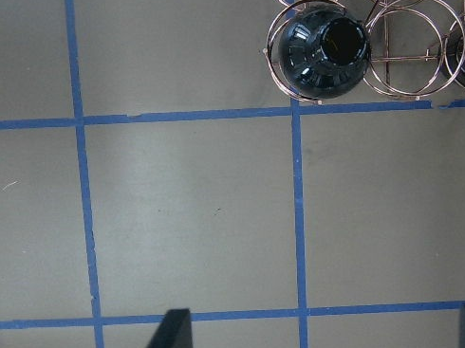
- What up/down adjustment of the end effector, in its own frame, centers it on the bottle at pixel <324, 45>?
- 4.3 inches up
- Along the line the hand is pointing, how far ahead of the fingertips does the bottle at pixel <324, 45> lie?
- 3.4 inches
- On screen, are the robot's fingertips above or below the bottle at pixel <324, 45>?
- below
